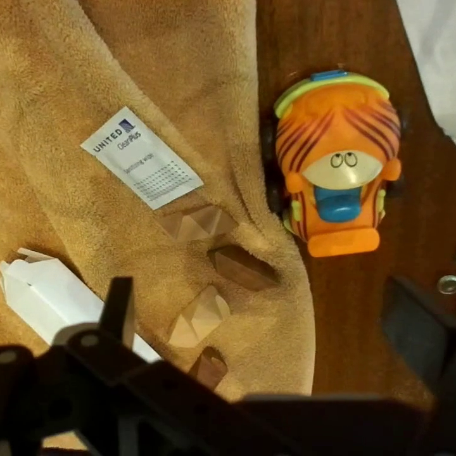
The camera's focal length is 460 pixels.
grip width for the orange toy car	8.8 cm
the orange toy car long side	12.4 cm
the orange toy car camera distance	29.1 cm
